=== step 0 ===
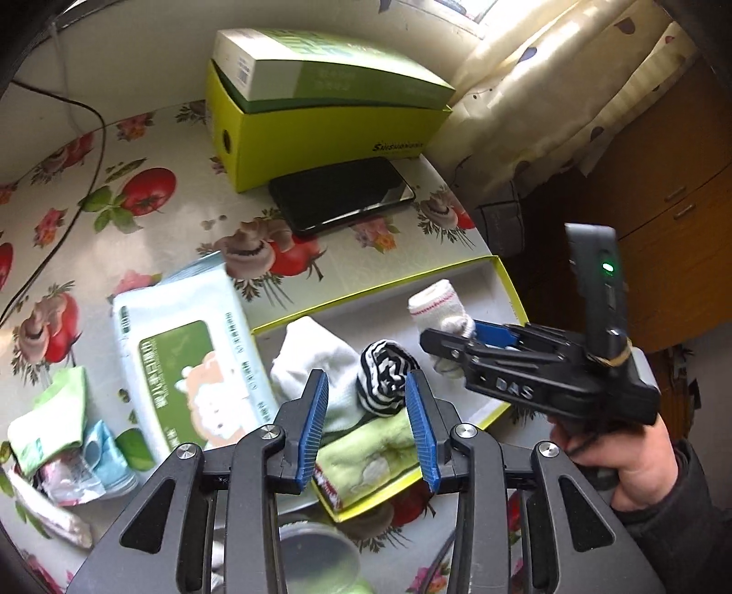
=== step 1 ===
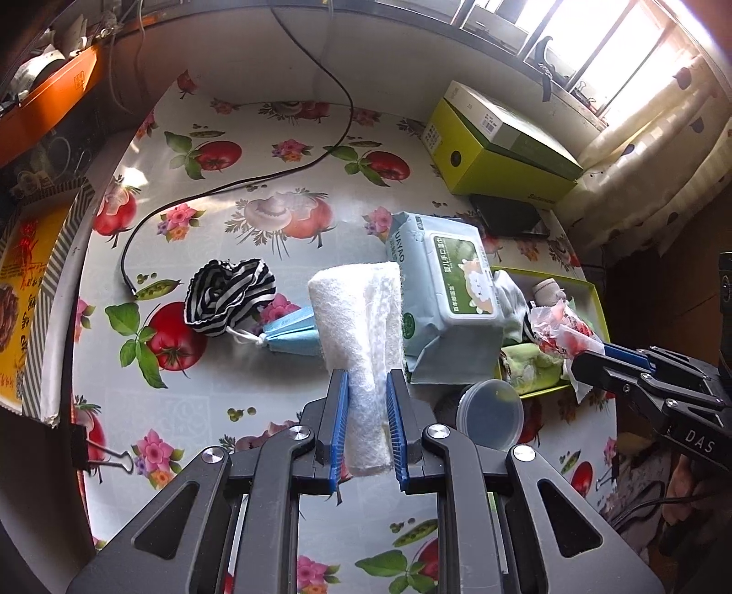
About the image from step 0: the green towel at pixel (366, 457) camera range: 175 mm
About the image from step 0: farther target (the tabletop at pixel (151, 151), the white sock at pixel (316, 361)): the tabletop
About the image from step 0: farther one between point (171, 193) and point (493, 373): point (171, 193)
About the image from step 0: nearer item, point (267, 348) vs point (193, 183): point (267, 348)
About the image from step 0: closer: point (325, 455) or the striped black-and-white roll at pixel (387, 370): point (325, 455)
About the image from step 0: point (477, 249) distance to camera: 345 mm
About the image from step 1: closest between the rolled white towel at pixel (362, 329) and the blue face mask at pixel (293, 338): the rolled white towel
